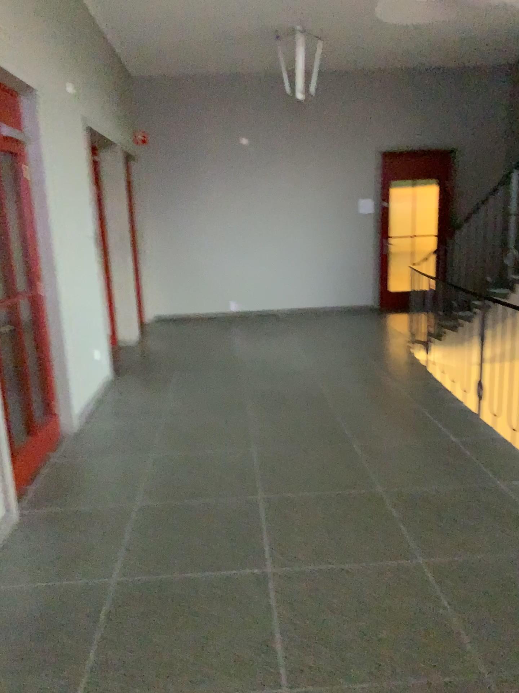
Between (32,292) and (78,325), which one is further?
(78,325)

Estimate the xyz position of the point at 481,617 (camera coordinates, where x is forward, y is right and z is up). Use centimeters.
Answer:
(222, 86, -108)

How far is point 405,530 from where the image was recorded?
2.86 m

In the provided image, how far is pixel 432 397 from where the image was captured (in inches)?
188

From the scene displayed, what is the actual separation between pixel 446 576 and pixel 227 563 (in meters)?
0.97

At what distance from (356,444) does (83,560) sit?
6.49ft

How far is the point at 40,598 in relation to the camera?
241 cm

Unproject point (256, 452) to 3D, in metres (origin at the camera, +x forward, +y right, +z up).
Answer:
(3.85, -0.01, -0.76)

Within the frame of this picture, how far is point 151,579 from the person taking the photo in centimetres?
252

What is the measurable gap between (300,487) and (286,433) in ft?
2.76

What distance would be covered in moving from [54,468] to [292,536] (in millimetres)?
1701

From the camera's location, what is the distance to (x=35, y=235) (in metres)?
3.76

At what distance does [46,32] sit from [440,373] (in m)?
4.01

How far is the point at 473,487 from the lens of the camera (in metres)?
3.27

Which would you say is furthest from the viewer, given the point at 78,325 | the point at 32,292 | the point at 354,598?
the point at 78,325

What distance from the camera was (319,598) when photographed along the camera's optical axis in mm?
2365

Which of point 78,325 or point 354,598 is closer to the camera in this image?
point 354,598

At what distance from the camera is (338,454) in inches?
148

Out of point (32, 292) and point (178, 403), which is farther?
point (178, 403)

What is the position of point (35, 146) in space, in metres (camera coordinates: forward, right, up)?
(3.74, -1.46, 1.25)

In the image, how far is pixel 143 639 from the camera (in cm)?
217

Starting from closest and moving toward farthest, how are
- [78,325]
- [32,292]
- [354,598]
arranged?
[354,598] < [32,292] < [78,325]

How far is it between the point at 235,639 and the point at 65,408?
244cm
